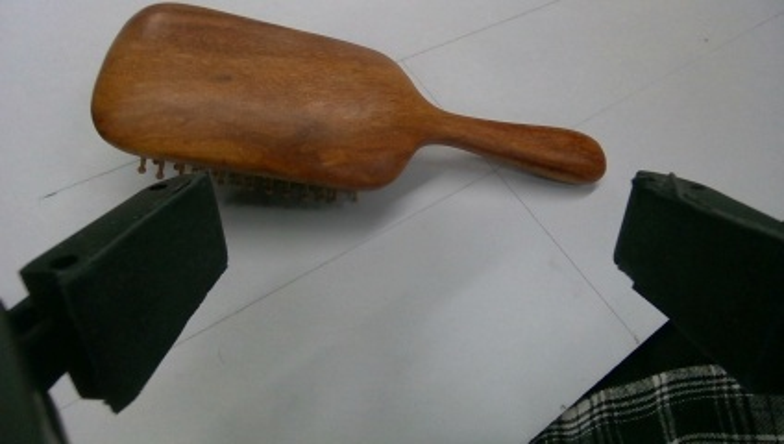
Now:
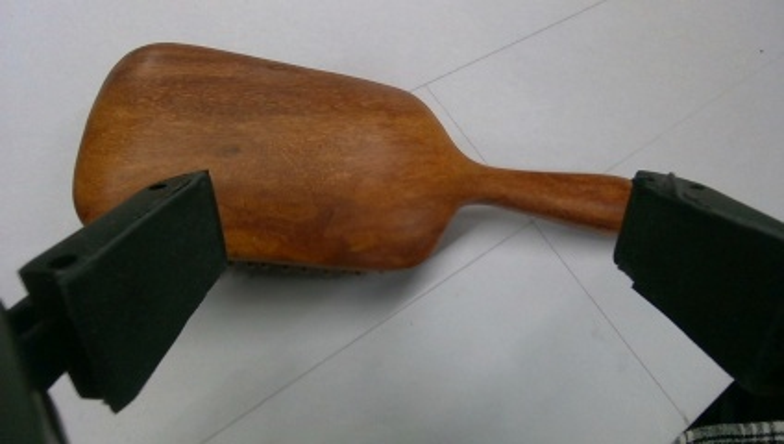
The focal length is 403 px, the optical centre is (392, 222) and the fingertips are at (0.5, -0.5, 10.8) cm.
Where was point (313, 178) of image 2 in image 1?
[293, 104]
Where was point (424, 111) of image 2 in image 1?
[392, 65]
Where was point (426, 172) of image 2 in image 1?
[391, 108]
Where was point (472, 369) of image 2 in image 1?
[436, 288]
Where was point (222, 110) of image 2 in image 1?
[219, 48]
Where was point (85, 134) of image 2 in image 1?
[105, 60]
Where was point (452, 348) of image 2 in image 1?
[418, 271]
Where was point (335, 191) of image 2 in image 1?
[311, 115]
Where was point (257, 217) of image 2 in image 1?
[244, 131]
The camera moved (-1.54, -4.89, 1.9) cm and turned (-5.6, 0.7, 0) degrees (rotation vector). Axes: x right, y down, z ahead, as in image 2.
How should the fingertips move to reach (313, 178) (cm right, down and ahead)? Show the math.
Match in image 1: (293, 104)
Lens distortion: small
Without the rotation = (293, 104) rotated by (5.6, -0.7, 0) degrees = (284, 59)
Disparity in y = 59 - 178 = -119 px
Pixels from centre = 59 - 222 = -163 px
Depth = (focal length · move down - pixels from centre · move ahead) / disparity = (403 · (-4.89) - (-163) · 1.9) / (-119) = (-1970.67 - (-309.7)) / (-119) = -1660.97 / (-119) = 14.0 cm
Right of the camera = (x - centre x) · depth / focal length = (313 - 392) · 14.0 / 403 = -2.7 cm
Down from the camera = (y - centre y) · depth / focal length = (178 - 222) · 14.0 / 403 = -1.5 cm
Offset = (right, down, depth) - fingertips = (-2.7, -1.5, 14.0) - (0.5, -0.5, 10.8) = (-3.2, -1.0, 3.2) cm
Between the fingers? no
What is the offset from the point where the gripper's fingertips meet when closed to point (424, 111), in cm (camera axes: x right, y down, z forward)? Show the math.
Match in image 1: (392, 65)
Lens distortion: small
Without the rotation = (392, 65) rotated by (5.6, -0.7, 0) degrees = (387, 18)
Disparity in y = 18 - 111 = -93 px
Pixels from centre = 18 - 222 = -204 px
Depth = (focal length · move down - pixels from centre · move ahead) / disparity = (403 · (-4.89) - (-204) · 1.9) / (-93) = (-1970.67 - (-387.6)) / (-93) = -1583.07 / (-93) = 17.0 cm
Right of the camera = (x - centre x) · depth / focal length = (424 - 392) · 17.0 / 403 = 1.3 cm
Down from the camera = (y - centre y) · depth / focal length = (111 - 222) · 17.0 / 403 = -4.7 cm
Offset = (right, down, depth) - fingertips = (1.3, -4.7, 17.0) - (0.5, -0.5, 10.8) = (0.8, -4.2, 6.2) cm
Between the fingers? no
